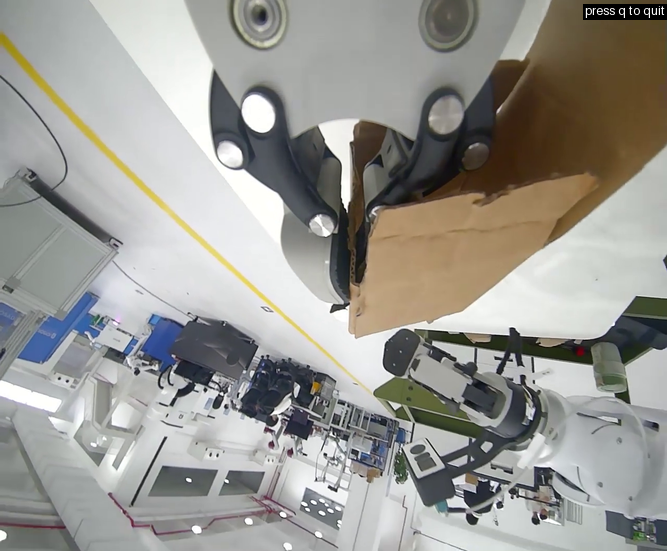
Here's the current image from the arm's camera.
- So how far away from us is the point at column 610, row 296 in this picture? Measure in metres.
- 0.39 m
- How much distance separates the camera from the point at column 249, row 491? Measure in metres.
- 7.22 m
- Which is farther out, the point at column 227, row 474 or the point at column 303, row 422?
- the point at column 227, row 474
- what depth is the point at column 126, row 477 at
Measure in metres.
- 5.28 m
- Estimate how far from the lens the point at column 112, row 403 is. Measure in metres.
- 5.99 m
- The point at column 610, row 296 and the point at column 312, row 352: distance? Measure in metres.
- 3.45 m
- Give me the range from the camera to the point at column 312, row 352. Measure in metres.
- 3.59 m
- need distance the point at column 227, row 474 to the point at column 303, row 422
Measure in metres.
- 4.45 m
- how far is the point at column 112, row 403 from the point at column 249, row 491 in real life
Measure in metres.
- 4.58 m
